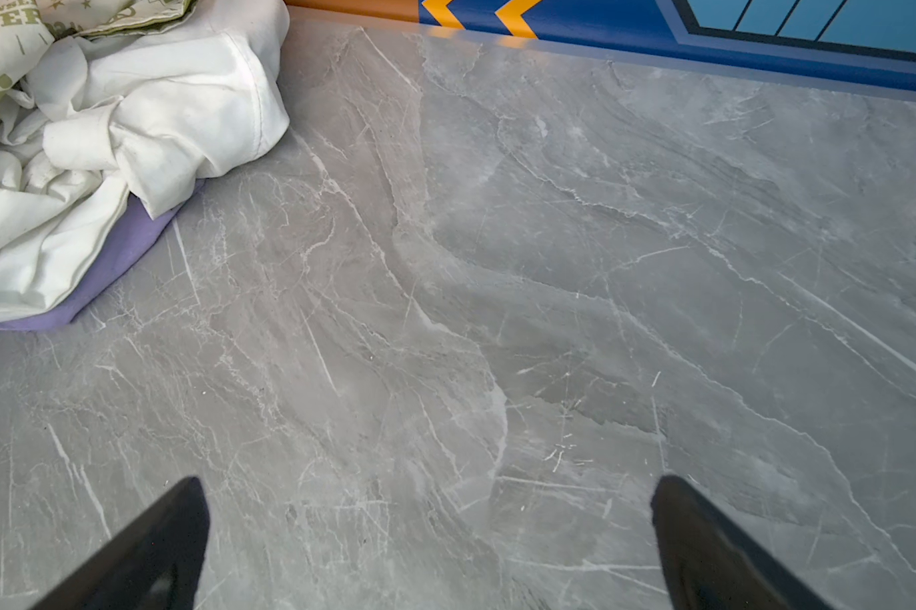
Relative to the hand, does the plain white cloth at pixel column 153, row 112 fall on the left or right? left
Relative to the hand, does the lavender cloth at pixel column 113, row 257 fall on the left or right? left
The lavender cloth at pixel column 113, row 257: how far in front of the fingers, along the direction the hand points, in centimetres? around 24.2 cm
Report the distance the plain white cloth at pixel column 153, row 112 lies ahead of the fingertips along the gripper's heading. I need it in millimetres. around 283 mm
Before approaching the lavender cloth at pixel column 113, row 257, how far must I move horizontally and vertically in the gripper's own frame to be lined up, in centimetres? 23.8 cm to the left, then 7.6 cm down
